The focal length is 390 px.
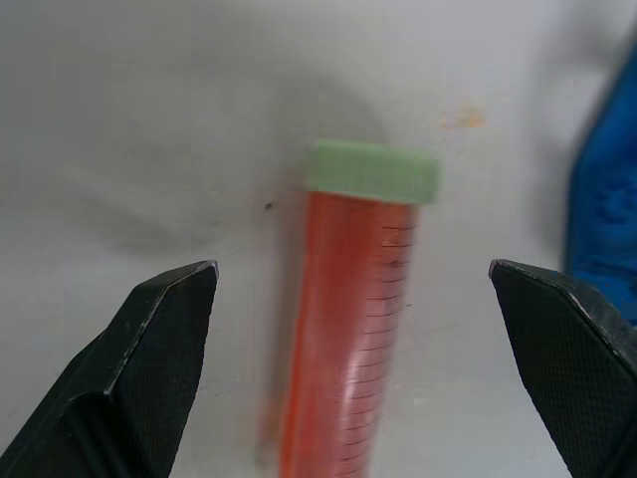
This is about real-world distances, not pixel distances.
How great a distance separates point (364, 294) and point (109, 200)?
0.073m

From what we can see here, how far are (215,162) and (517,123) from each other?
3.93 inches

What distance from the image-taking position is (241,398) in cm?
12.5

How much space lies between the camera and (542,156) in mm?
137

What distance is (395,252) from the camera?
0.109 m

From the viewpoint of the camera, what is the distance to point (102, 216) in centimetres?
10.3

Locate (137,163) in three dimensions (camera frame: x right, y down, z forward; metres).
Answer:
(-0.048, -0.020, 0.103)

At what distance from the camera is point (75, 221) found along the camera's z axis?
0.335ft

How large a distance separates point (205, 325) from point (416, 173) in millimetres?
69

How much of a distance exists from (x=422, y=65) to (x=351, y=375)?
9.5 cm

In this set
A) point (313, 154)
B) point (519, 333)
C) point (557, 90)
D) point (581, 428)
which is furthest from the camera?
point (557, 90)

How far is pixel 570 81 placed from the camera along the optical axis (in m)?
0.133

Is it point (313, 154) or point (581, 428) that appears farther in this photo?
point (313, 154)

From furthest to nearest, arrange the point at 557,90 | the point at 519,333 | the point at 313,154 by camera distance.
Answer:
the point at 557,90 > the point at 313,154 > the point at 519,333

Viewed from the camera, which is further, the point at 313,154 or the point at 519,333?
the point at 313,154

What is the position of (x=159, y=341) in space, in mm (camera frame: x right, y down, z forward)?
(-28, 18, 68)

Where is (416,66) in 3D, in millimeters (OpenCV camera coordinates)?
(29, -52, 117)

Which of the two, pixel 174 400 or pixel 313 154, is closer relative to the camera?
pixel 174 400

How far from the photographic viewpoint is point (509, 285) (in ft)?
0.301

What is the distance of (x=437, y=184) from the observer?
0.125 meters

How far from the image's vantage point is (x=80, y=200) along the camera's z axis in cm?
10.1

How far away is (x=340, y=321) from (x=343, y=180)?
0.129 ft
